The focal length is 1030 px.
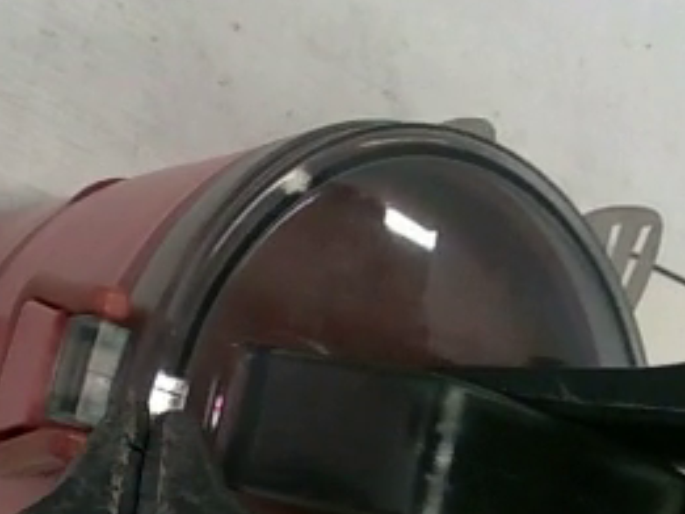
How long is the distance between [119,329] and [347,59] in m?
0.250

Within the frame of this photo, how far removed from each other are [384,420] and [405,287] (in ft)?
0.166

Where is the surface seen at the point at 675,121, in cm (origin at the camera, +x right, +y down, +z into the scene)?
(16.1, -6.5, 53.7)

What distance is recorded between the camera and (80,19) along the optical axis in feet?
1.065

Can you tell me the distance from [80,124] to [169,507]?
0.791 ft

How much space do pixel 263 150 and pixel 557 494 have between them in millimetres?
79

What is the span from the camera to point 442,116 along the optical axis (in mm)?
430

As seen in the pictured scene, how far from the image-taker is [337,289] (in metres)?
0.195

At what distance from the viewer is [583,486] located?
6.90 inches

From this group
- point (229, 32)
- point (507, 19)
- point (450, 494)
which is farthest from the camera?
point (507, 19)

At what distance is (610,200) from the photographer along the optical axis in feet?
1.638

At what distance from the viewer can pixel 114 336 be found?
0.545 ft

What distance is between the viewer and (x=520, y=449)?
167 mm

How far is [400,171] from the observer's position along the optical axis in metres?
0.204

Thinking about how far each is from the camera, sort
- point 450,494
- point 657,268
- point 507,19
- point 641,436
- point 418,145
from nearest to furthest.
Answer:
point 450,494
point 641,436
point 418,145
point 507,19
point 657,268

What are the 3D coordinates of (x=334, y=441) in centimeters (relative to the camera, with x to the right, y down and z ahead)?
(-0.1, 2.9, 16.2)

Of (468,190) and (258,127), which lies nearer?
(468,190)

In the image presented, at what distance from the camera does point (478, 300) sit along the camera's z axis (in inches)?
8.55

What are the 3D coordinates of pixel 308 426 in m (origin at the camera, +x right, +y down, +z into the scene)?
(-0.006, 0.027, 0.164)

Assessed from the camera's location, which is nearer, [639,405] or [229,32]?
[639,405]

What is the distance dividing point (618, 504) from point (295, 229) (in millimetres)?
72

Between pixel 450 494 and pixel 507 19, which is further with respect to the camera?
pixel 507 19

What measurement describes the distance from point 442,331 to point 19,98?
16.7 cm
